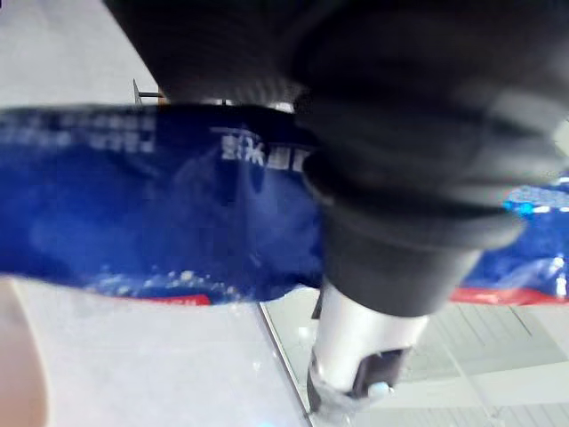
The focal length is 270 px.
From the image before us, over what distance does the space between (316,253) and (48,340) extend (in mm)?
349

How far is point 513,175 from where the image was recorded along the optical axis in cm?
6.1

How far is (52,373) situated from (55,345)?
0.027 meters

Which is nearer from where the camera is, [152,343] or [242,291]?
[242,291]

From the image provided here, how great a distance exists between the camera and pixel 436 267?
7.6cm

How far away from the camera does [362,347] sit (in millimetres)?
106

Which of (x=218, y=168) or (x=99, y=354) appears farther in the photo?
(x=99, y=354)

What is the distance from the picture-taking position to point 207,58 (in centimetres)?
7.6

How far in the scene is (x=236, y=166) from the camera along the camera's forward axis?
8.7 cm

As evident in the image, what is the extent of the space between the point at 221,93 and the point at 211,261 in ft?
0.192

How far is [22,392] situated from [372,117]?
13.47 inches

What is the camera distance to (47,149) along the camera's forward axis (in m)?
0.081

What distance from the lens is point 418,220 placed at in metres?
0.065

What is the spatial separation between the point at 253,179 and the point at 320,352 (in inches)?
3.22

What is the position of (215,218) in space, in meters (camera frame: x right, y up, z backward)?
(-0.027, 0.002, -0.097)

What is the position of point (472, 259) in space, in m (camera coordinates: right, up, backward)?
(0.052, -0.010, -0.079)

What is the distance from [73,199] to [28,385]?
26.9 centimetres

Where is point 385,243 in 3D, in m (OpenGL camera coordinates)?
(0.024, -0.005, -0.071)

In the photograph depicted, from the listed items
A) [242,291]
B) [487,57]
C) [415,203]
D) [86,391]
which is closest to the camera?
[487,57]

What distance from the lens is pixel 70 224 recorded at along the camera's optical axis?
92mm

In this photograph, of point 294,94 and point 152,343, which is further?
point 152,343

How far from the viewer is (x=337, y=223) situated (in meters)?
0.076

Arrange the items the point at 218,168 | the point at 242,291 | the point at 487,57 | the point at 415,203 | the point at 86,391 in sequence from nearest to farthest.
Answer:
the point at 487,57, the point at 415,203, the point at 218,168, the point at 242,291, the point at 86,391
